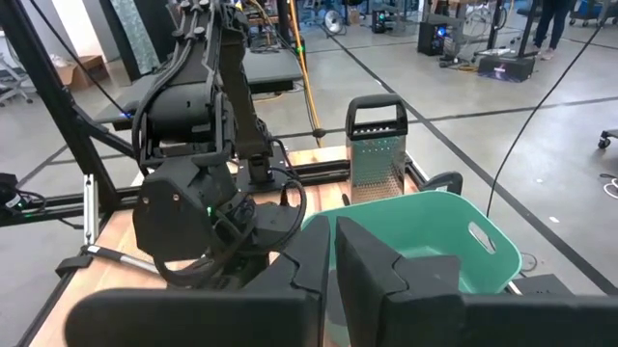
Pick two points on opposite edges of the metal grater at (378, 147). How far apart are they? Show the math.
Real size ≈ 11.3 cm
Edges: (348, 149), (405, 146)
Apparent size = √((405 - 348)² + (149 - 146)²) = 57 px
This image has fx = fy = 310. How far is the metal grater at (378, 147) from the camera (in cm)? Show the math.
Depth = focal length · real size / apparent size = 310 · 11.3 / 57 = 61.5 cm
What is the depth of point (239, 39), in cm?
48.2
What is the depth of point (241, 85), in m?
0.565
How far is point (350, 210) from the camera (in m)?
0.522
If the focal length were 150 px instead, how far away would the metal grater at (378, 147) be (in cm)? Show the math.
Depth = focal length · real size / apparent size = 150 · 11.3 / 57 = 29.7 cm
